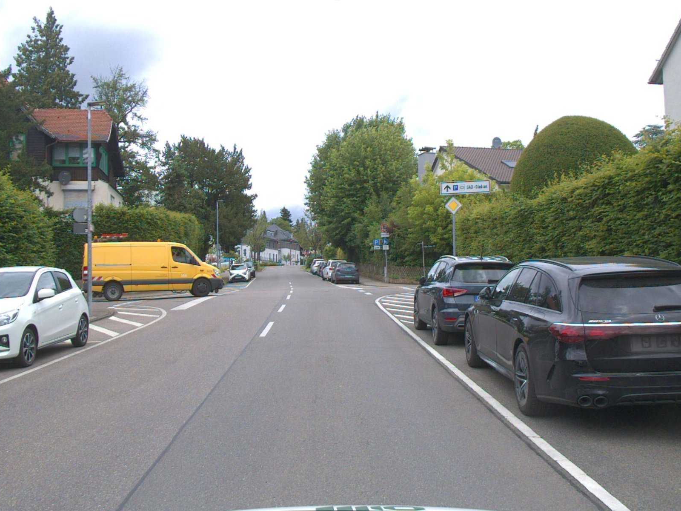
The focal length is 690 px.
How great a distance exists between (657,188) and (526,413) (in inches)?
221

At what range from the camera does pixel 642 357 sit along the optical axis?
17.6 feet

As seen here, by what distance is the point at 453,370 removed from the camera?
31.1 ft

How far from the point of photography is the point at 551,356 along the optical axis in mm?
6392

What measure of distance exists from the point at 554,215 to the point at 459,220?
10411 mm

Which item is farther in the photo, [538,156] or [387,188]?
[387,188]

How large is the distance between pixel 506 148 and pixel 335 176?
17.3 meters

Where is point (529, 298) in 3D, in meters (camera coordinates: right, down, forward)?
(2.04, 0.45, 7.46)

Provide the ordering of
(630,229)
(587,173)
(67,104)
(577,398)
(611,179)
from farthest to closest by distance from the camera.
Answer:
(67,104)
(587,173)
(611,179)
(630,229)
(577,398)

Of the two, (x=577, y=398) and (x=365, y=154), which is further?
(x=365, y=154)

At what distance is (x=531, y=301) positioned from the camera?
7.31 m

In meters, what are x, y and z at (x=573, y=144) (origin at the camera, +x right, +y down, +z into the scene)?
(6.03, -2.73, 17.80)

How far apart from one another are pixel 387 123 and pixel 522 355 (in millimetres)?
62964

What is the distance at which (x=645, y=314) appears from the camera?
5.58 meters

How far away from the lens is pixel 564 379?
6066 mm

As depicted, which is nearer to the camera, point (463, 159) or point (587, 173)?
point (587, 173)

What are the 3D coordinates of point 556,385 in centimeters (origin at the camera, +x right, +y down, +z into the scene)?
(193, 110, 614)

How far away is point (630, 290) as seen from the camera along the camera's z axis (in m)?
6.10

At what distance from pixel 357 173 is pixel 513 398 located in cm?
5700

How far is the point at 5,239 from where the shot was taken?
18067mm

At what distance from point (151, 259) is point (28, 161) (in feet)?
41.6

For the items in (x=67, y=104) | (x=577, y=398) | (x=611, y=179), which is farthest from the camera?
(x=67, y=104)

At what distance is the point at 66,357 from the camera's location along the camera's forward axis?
37.1 feet
